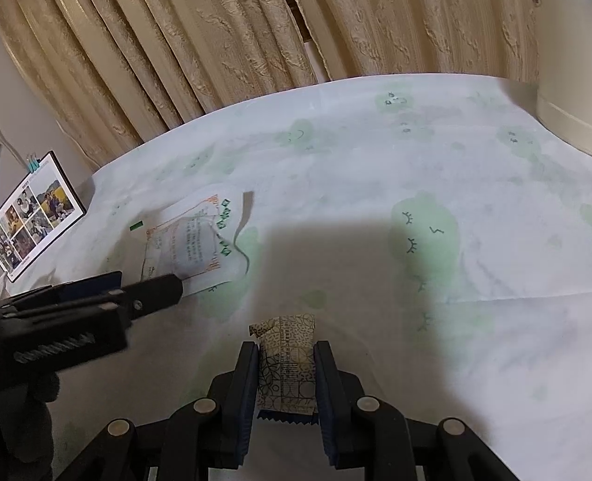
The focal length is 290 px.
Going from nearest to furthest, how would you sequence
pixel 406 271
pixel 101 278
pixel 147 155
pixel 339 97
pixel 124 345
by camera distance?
1. pixel 124 345
2. pixel 406 271
3. pixel 101 278
4. pixel 339 97
5. pixel 147 155

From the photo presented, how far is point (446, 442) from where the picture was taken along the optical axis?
53 mm

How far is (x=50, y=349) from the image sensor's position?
70 millimetres

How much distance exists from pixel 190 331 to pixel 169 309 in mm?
30

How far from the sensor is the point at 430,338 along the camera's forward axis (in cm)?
11.1

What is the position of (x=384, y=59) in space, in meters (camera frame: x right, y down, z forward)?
(0.222, -0.460, 0.594)

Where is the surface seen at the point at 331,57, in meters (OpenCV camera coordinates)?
(0.100, -0.502, 0.661)

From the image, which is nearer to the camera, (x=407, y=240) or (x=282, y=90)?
(x=407, y=240)

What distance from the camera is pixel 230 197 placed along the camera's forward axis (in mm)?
244

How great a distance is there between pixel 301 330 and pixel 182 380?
2.90 inches

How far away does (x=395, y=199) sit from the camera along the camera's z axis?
0.585 feet

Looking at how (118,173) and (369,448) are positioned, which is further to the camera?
(118,173)

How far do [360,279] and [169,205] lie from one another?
22.2 centimetres

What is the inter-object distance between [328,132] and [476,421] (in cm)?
26.7

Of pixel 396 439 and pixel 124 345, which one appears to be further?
pixel 124 345

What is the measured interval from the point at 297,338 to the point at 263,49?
754mm

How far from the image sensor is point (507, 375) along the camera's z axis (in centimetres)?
8.6

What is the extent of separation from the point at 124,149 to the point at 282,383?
3.699ft

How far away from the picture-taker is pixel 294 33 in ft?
1.928

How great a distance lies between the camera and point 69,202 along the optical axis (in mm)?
391

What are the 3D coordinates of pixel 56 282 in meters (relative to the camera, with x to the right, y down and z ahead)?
(-0.316, 0.044, 0.279)

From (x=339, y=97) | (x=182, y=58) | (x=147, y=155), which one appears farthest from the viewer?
(x=182, y=58)

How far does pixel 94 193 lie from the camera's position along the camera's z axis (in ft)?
1.496
